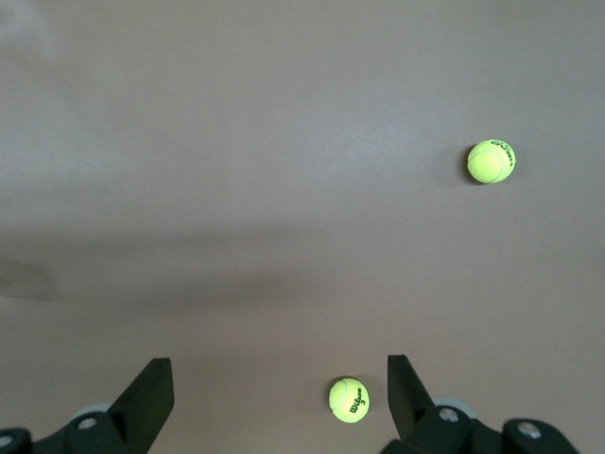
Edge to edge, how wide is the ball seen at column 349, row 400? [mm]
69 mm

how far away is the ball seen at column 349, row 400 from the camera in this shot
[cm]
60.1 cm

